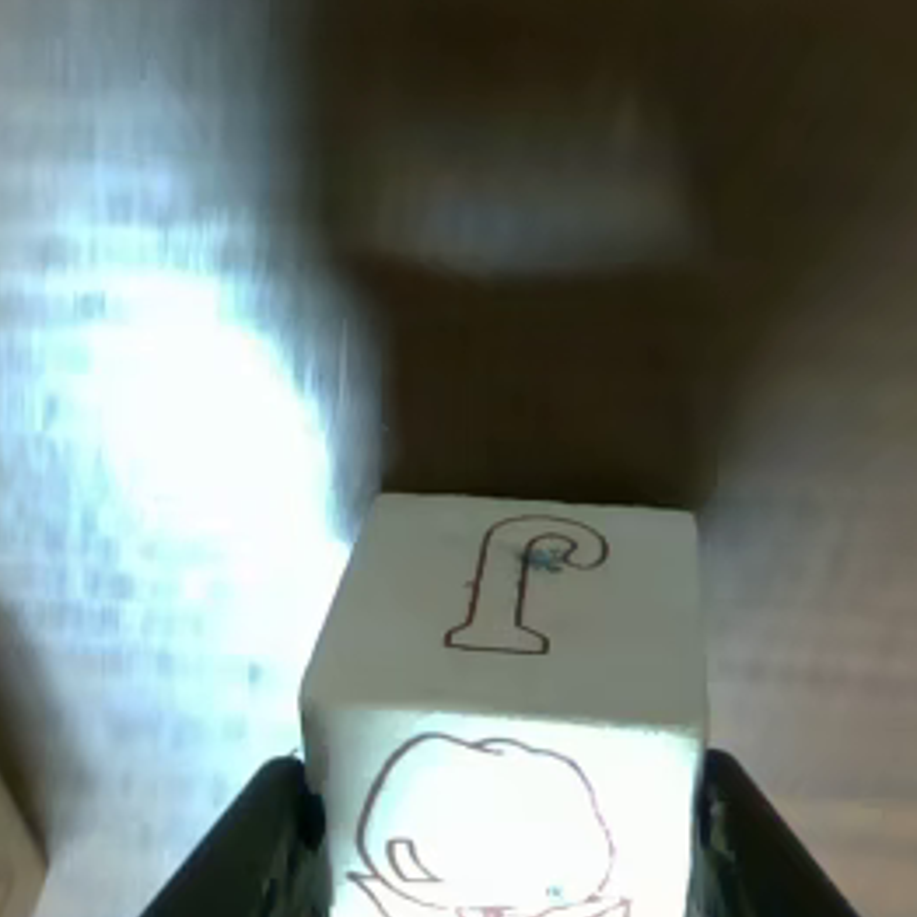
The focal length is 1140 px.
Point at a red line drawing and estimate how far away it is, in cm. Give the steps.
Position in the image: (481, 831)
Opposite edges: (358, 825), (614, 860)
Apparent size = sqrt((614 - 358)^2 + (860 - 825)^2) = 258 px
Actual size ≈ 1.9 cm
Depth = focal length * actual size / apparent size = 1140 * 1.9 / 258 = 8.4 cm
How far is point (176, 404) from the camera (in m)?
0.102
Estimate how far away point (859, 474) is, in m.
0.106
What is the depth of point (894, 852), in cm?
13.1
